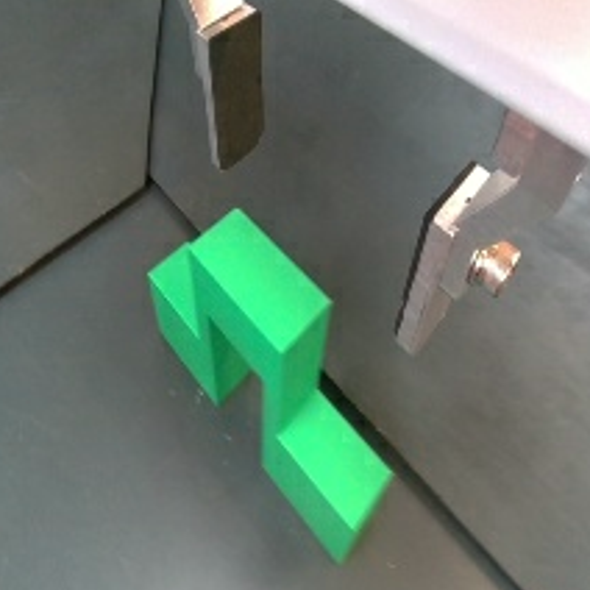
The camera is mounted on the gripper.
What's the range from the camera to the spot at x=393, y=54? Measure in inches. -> 10.6 inches
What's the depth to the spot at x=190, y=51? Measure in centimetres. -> 34.5 centimetres
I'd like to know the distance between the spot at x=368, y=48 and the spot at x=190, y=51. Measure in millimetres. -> 148 millimetres
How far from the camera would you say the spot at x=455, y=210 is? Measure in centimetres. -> 10.8 centimetres
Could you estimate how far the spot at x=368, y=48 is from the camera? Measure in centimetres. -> 27.8 centimetres
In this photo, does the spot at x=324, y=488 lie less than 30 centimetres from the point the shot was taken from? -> yes
